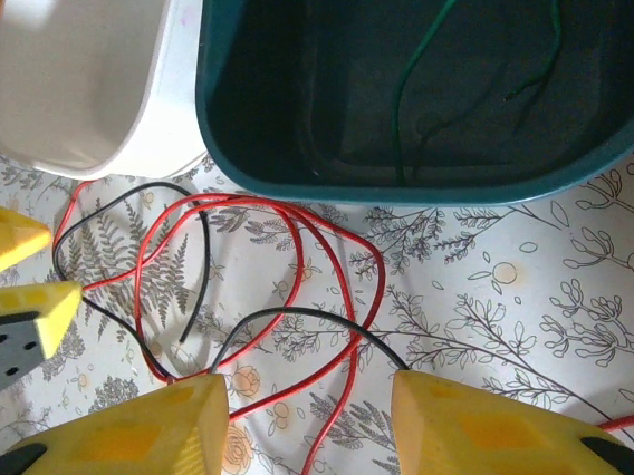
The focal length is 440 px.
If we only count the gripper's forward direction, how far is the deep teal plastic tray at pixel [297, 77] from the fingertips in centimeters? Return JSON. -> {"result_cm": 16.8}
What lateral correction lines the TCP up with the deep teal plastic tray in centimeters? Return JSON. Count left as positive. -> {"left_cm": 0.4}
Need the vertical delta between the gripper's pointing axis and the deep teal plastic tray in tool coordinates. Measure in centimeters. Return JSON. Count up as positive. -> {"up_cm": 4.7}
